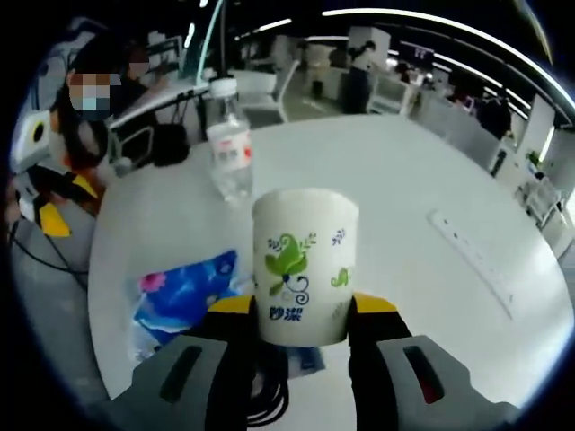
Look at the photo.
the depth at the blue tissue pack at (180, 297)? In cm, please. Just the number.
15.3

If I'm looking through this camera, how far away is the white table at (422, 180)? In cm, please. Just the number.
35.1

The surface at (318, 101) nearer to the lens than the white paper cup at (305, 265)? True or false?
False.

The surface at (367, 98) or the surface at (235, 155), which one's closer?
surface at (235, 155)

